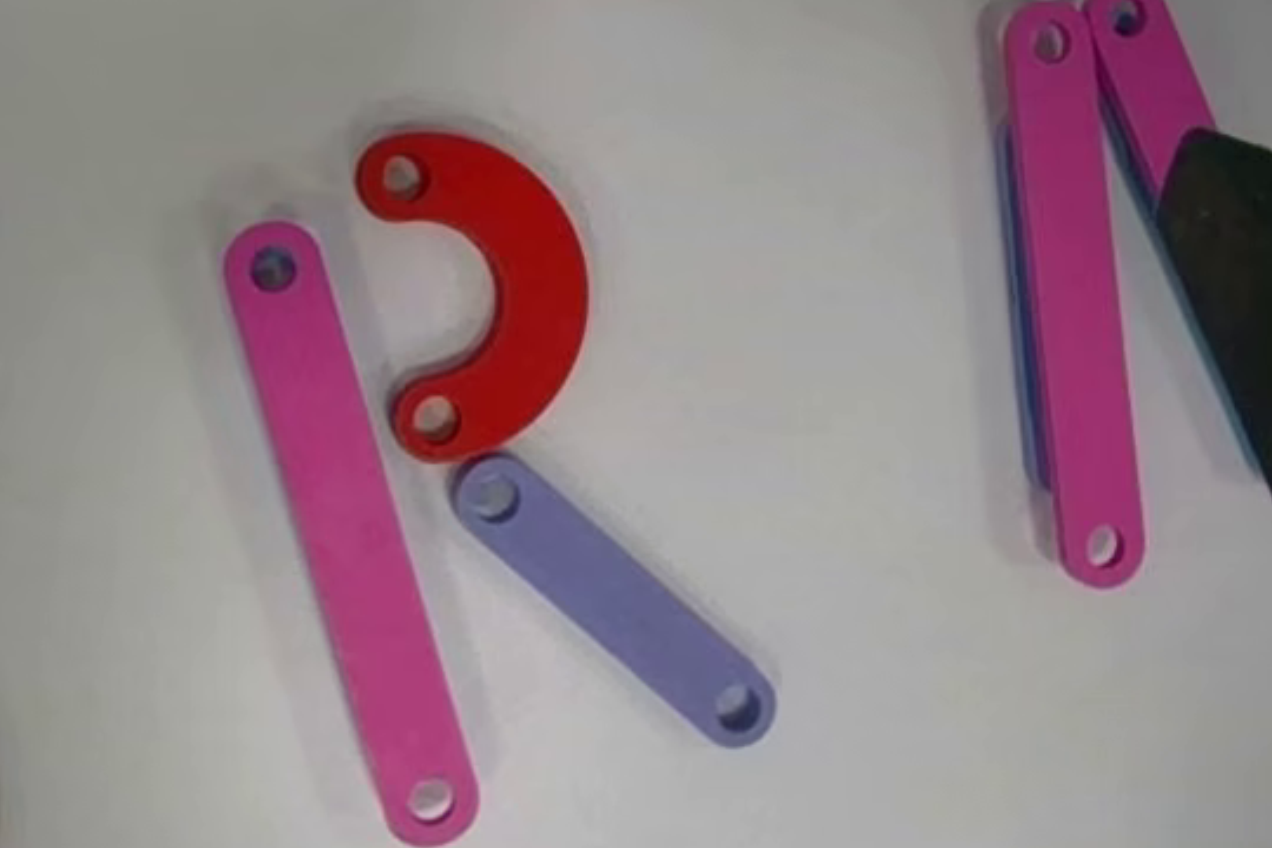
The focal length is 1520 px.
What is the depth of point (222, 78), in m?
0.312
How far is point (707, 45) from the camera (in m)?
0.330
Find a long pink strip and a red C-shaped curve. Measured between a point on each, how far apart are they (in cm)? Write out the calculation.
Long pink strip: at (1051, 60), depth ≈ 33.7 cm
Red C-shaped curve: at (434, 177), depth ≈ 31.5 cm
Offset in the image plane ≈ 13.9 cm
Depth offset = 33.7 - 31.5 = 2.2 cm
Distance = √(offset in the image plane² + depth offset²) = √(13.9² + 2.2²) = 14.1 cm
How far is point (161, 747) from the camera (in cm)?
31.0
